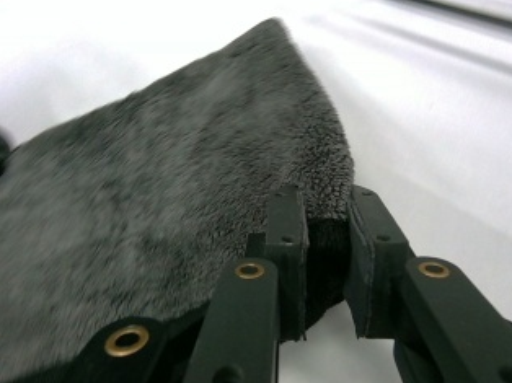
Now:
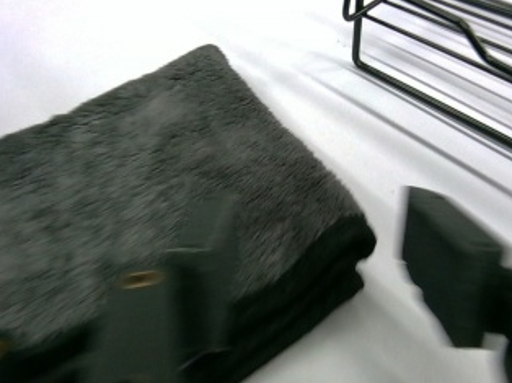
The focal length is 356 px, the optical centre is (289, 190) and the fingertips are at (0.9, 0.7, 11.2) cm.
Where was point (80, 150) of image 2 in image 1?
[147, 127]
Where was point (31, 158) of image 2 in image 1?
[110, 132]
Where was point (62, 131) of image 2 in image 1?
[136, 107]
